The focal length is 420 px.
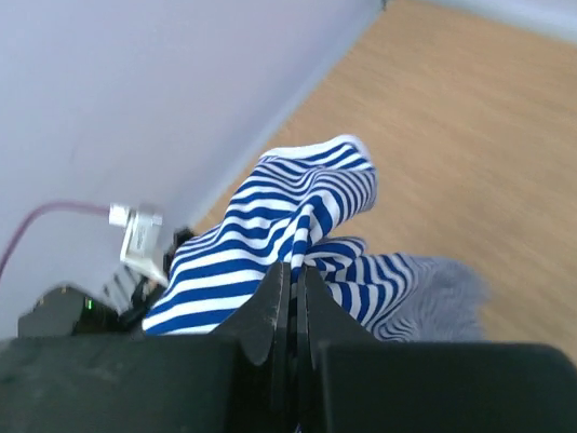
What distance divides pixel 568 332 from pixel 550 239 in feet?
0.346

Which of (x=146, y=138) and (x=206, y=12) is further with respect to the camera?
(x=146, y=138)

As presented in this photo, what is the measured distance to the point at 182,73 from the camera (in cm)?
68.0

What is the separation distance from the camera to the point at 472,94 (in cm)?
59.6

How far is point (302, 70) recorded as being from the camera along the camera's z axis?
813mm

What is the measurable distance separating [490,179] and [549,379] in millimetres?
563

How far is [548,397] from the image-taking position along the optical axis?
0.030 m

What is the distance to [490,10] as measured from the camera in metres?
0.641

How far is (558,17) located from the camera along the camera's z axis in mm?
569

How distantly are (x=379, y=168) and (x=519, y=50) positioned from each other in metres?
0.257

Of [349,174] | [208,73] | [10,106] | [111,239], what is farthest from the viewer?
[111,239]

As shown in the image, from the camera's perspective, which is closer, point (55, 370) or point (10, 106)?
point (55, 370)

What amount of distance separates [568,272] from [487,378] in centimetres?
51.7

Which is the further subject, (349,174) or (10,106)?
(10,106)

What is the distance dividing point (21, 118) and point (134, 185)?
0.664 ft

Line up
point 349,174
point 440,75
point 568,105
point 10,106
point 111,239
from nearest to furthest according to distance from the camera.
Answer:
point 349,174 < point 568,105 < point 10,106 < point 440,75 < point 111,239

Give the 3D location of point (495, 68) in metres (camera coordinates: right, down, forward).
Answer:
(0.297, -0.213, 0.595)

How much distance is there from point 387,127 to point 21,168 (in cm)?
54.3

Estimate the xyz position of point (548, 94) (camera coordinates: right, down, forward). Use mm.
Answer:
(342, -161, 542)

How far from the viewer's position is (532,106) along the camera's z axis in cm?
54.6

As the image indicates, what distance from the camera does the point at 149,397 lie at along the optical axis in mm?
31

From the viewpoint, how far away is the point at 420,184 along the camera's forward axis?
0.582 metres

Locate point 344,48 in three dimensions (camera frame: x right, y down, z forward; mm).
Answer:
(107, -323, 806)
